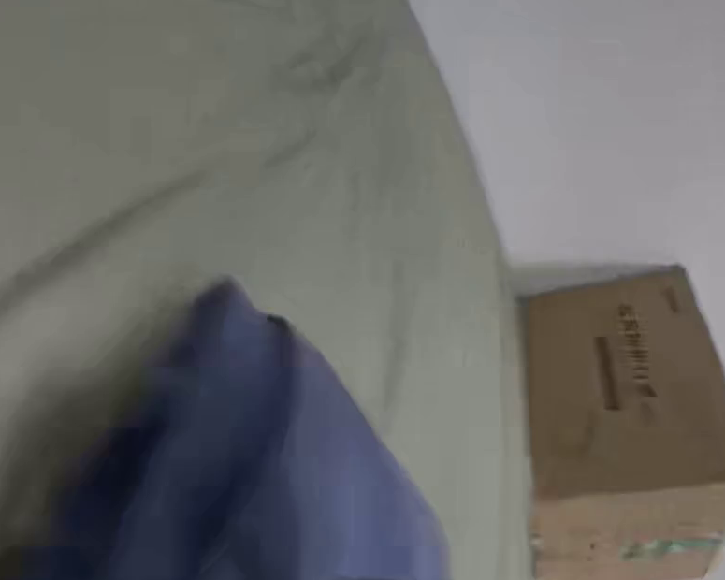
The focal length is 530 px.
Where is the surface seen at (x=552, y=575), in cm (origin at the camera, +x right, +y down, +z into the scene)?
(53.9, 69.9, 122.4)

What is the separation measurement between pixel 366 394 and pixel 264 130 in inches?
5.57

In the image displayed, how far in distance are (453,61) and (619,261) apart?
26.25 inches

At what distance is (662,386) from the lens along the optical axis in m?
1.111

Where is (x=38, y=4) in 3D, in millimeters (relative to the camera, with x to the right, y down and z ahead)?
(-78, -81, 112)

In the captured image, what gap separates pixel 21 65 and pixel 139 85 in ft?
0.149

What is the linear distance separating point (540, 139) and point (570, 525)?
822 millimetres

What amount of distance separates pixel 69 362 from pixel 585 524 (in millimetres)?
1190

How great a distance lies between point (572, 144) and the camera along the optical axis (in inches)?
45.27

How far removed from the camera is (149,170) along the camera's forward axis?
14.3cm

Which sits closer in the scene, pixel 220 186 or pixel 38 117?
pixel 38 117

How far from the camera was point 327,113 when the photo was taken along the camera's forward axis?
312 millimetres

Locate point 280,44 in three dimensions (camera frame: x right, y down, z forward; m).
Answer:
(-0.036, -0.131, 0.266)

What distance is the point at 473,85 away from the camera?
3.588 ft

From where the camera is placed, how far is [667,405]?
1.073 m

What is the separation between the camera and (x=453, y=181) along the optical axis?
806 mm

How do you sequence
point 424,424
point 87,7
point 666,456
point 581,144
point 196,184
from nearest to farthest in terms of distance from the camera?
point 87,7 → point 196,184 → point 424,424 → point 666,456 → point 581,144

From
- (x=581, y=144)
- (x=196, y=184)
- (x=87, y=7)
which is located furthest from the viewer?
(x=581, y=144)

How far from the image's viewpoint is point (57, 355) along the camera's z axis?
0.101m

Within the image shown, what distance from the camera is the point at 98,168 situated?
0.124m

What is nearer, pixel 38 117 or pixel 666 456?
pixel 38 117

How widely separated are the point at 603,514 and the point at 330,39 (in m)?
1.046
